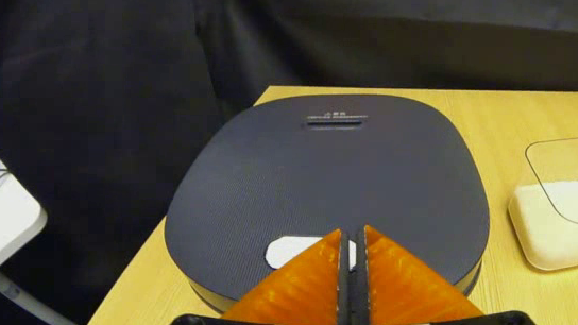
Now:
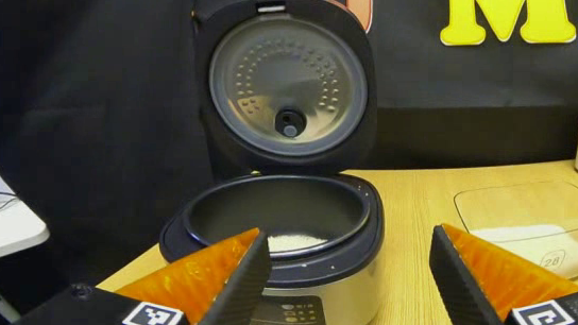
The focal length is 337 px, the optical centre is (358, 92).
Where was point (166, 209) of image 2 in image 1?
[174, 145]
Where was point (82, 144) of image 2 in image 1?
[69, 90]
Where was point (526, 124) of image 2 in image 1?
[570, 51]
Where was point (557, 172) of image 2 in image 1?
out of view
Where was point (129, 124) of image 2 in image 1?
[119, 57]
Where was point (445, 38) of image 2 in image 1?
out of view
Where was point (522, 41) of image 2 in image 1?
out of view
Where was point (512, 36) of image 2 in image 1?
out of view
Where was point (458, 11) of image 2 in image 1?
out of view
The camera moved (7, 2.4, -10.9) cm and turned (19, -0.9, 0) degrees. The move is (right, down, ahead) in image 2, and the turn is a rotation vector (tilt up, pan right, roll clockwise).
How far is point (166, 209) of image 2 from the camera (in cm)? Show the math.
Match in image 1: (174, 145)
Lens distortion: too large to triangulate
Estimated depth ~ 84.4 cm
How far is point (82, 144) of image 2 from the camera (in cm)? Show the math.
Match in image 1: (69, 90)
Lens distortion: too large to triangulate
Estimated depth ~ 66.2 cm
